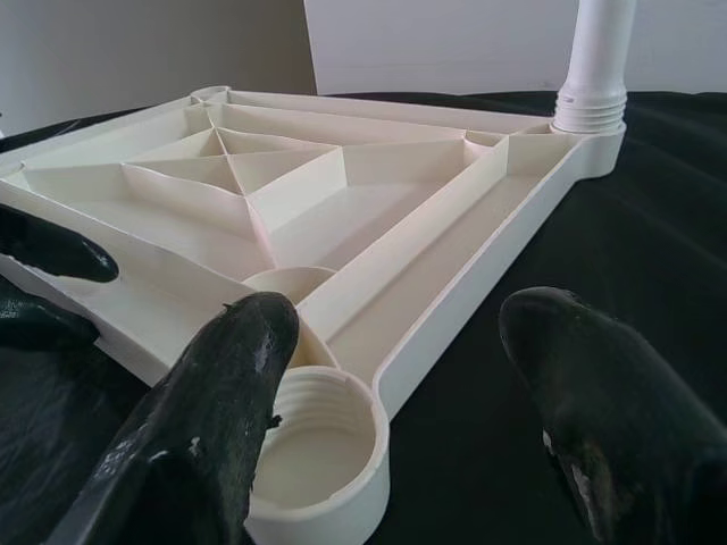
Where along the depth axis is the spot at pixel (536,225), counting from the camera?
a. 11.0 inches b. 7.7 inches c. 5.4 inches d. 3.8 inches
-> a
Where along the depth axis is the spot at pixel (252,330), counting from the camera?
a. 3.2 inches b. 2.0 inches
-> a
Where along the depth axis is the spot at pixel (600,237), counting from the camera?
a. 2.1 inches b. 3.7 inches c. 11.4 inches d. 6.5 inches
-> c
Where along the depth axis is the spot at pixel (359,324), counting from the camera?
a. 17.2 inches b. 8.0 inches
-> b
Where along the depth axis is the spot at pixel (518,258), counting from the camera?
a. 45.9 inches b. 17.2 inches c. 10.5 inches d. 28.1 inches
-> c
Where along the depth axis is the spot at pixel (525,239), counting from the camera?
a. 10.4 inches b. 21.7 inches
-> a
